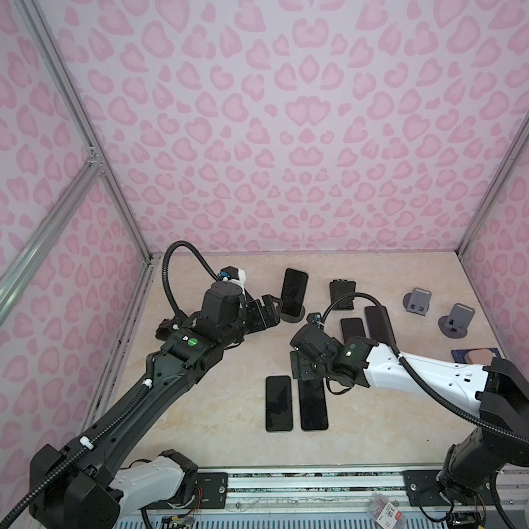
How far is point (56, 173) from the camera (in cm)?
80.2
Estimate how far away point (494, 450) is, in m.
0.474
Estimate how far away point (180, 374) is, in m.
0.497
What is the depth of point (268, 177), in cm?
103.1
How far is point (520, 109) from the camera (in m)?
0.879
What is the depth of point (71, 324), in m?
0.858
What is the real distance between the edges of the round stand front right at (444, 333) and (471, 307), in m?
0.108
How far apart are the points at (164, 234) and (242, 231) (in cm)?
28.4
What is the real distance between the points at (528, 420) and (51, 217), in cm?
98.8
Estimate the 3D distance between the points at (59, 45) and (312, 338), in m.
0.876
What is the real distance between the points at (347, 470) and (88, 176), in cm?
98.6
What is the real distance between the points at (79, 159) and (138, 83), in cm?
25.4
